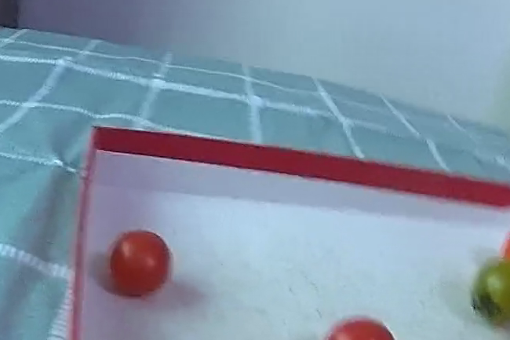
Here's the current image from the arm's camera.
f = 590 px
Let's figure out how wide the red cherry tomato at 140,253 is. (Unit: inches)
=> Something like 1.0 in.
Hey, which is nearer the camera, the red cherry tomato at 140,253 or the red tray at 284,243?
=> The red cherry tomato is closer.
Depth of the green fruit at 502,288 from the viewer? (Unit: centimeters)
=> 26.2 cm or so.
